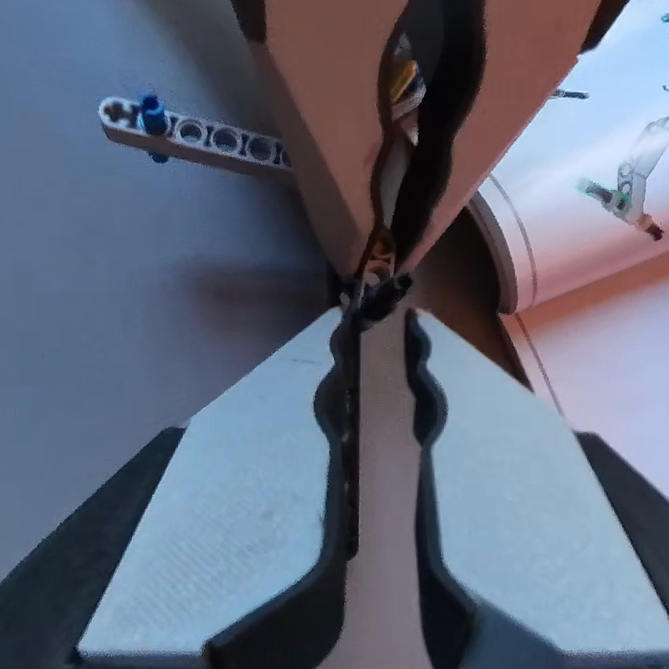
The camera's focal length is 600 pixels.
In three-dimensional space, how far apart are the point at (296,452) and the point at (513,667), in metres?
0.042
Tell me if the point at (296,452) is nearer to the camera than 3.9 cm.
Nope
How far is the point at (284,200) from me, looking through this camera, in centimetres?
19.4
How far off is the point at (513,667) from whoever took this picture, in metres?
0.063
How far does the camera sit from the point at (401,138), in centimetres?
17.7
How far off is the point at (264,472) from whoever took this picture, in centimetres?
8.7
